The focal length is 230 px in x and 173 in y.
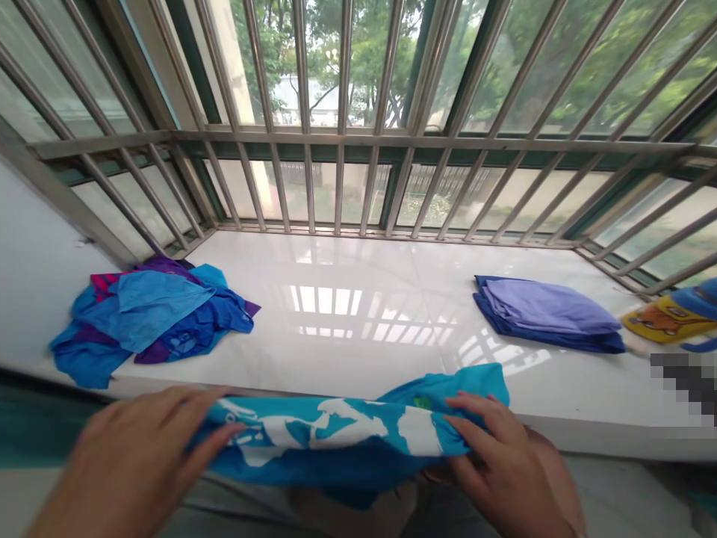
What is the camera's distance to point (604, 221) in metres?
0.92

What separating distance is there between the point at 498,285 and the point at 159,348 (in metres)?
0.85

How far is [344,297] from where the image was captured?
1.34 metres

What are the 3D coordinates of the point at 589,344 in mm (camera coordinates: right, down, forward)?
(514, 224, 589)

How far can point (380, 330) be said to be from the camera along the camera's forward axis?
199.1cm

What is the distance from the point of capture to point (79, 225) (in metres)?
0.44

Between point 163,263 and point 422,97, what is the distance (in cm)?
90.3

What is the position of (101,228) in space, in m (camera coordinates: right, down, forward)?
(-0.593, -0.124, 0.468)

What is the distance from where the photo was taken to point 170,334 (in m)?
0.46

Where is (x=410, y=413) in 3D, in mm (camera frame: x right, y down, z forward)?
(64, 242, 314)

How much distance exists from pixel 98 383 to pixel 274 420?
48.7 centimetres

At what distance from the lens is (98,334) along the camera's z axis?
0.44 m

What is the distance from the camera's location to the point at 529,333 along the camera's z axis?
57.8 centimetres

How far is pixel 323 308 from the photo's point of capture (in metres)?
1.48

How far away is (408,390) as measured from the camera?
444 millimetres
